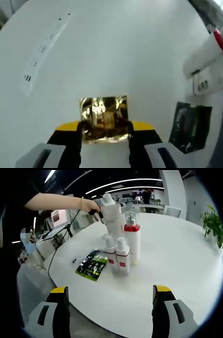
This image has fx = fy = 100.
Depth-wise, the spot at pixel <33, 84> exceeds the gold foil sachet at <103, 117> by 6 centimeters.
Depth-wise, the white table at <104, 34> exceeds the spot at pixel <179, 112> by 5 centimeters.
Depth-wise, the spot at pixel <128, 46> exceeds the spot at pixel <62, 114> by 4 centimeters.
The depth of the spot at pixel <95, 157> is 14 centimeters.
Measured in 3D, the distance from the gold foil sachet at <103, 117> to the white table at <104, 34> is 19 centimeters.
